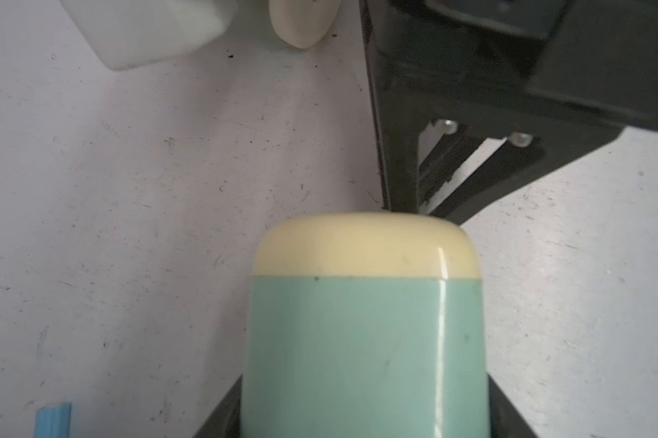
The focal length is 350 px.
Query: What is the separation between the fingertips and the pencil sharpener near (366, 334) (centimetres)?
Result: Approx. 3.4 cm
